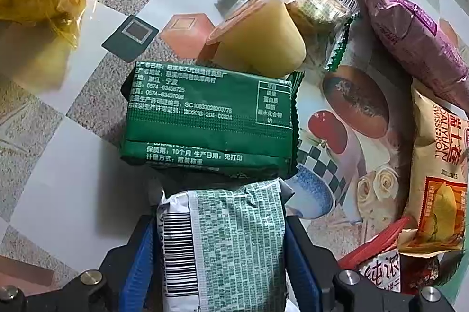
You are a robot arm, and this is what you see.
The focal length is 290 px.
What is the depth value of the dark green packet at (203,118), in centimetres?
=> It's roughly 11.1 centimetres from the lens.
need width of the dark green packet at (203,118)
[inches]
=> It measures about 1.6 inches.
